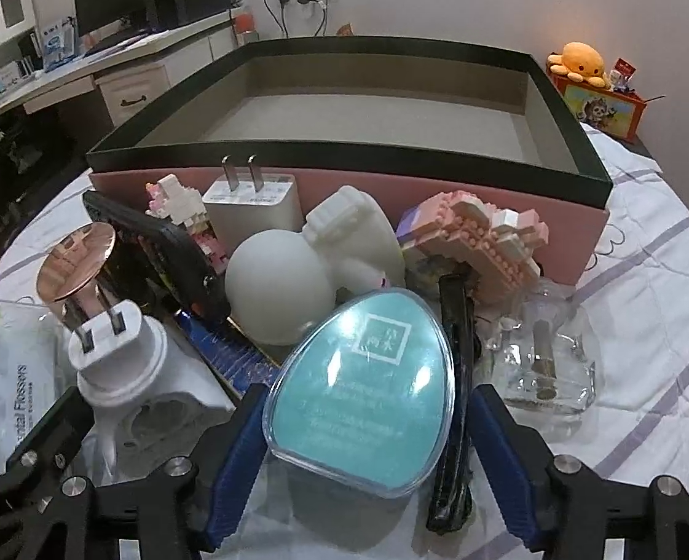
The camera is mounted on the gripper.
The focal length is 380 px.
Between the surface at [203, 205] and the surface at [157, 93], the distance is 1056 millimetres.
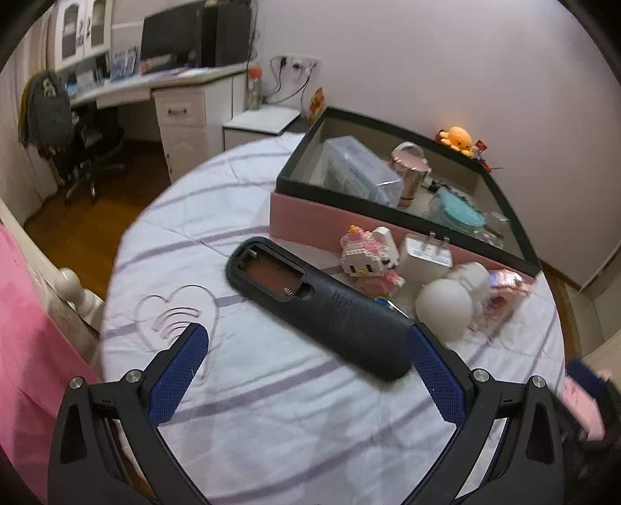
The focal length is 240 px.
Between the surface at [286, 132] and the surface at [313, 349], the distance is 1126 millimetres.
